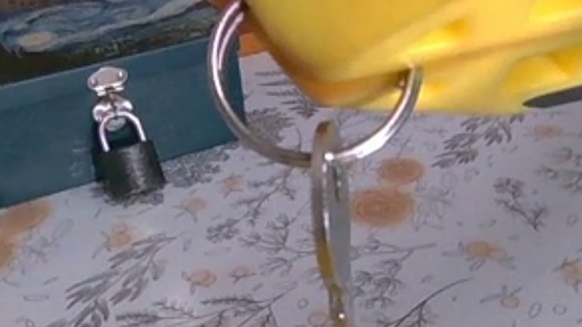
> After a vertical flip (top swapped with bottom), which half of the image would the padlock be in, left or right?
Left.
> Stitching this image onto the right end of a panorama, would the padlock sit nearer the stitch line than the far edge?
Yes.
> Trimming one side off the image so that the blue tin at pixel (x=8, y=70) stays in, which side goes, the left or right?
Right.
